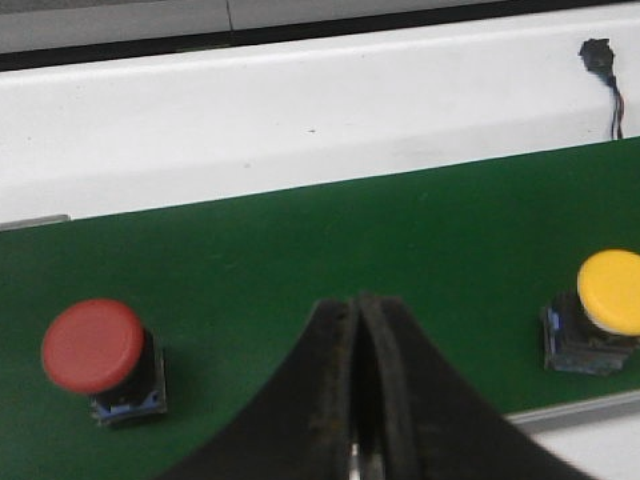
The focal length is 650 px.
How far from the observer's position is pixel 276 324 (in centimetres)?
34.5

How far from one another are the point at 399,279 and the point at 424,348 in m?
0.26

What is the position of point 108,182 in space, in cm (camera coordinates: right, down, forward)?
(-14.6, -4.1, 46.2)

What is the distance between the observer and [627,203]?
37.0 centimetres

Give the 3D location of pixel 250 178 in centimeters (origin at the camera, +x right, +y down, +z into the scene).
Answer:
(-4.9, -4.4, 46.3)

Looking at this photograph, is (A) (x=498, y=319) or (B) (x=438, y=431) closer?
(B) (x=438, y=431)

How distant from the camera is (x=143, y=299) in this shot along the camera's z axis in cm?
35.2

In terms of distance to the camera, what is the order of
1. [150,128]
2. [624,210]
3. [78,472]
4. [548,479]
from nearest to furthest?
[548,479], [78,472], [624,210], [150,128]

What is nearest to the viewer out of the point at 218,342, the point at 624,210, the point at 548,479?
the point at 548,479

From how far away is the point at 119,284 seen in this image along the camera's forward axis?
0.36 metres

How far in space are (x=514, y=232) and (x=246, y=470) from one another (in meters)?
0.32

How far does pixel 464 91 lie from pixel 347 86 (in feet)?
0.30

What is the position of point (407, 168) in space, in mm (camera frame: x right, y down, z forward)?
(63, -51, 465)

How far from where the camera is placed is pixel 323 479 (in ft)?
0.22

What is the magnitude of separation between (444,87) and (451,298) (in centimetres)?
21.3

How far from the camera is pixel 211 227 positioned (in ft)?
1.21

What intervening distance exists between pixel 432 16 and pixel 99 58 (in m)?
0.27

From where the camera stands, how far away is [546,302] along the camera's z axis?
0.34m

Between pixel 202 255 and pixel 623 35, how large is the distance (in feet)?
1.29

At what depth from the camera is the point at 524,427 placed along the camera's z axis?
38.6cm

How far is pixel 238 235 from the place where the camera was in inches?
14.46

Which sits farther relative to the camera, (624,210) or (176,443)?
(624,210)

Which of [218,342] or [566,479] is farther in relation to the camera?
[218,342]
